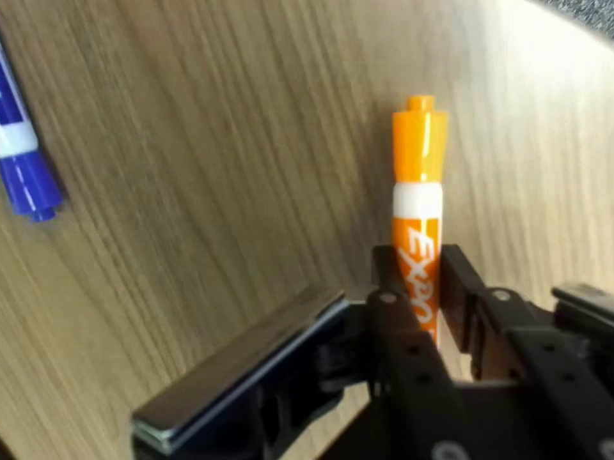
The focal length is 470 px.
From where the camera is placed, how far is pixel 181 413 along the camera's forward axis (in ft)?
0.288

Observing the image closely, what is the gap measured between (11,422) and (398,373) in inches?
10.20

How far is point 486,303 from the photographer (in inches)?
4.78

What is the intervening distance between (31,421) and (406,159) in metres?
0.243

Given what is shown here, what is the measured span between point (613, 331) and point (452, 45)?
0.394ft

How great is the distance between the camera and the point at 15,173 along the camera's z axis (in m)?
0.200

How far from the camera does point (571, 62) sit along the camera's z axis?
17.4 centimetres

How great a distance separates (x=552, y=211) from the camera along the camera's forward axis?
192mm

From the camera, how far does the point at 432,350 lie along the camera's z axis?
0.096 metres

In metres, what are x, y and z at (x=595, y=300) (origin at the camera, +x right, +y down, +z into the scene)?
(0.075, 0.019, 0.118)

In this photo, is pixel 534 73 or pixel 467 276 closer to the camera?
pixel 467 276

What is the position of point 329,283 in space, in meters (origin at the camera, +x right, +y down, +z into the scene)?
(0.010, 0.025, 0.216)

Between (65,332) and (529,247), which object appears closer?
(529,247)

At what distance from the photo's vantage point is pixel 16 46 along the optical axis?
0.654 ft

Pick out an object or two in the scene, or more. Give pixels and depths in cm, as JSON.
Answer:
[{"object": "orange marker", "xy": [419, 150], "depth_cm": 15.9}]

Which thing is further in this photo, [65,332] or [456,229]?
[65,332]

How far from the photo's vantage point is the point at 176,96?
0.198 meters

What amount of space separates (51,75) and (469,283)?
18.4 cm
